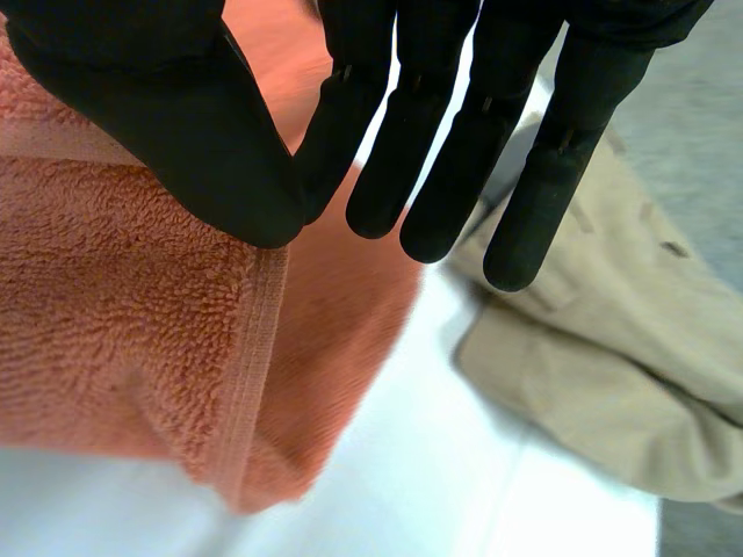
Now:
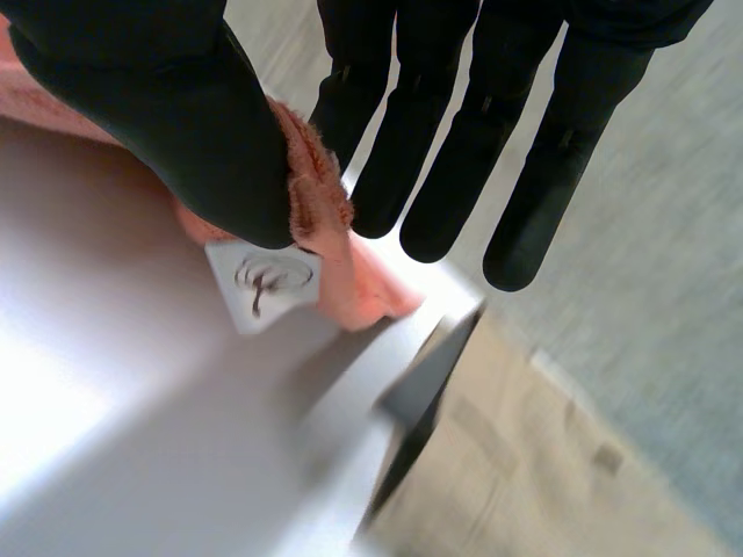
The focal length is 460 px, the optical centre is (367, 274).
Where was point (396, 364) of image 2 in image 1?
hidden
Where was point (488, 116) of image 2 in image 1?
on the gripper
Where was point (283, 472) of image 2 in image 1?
hidden
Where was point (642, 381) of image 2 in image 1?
[712, 220]
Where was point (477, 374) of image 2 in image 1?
hidden
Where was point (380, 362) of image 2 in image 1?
hidden
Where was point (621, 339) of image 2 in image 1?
[702, 174]
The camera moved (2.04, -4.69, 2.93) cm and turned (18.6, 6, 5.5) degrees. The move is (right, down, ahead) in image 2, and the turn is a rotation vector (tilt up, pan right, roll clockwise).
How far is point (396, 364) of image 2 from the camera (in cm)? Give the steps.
In image 1: hidden, so can't triangulate
Depth ≈ 33.6 cm
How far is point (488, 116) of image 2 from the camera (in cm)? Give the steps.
In image 1: it moves with the camera, so can't triangulate
Depth ≈ 12.6 cm
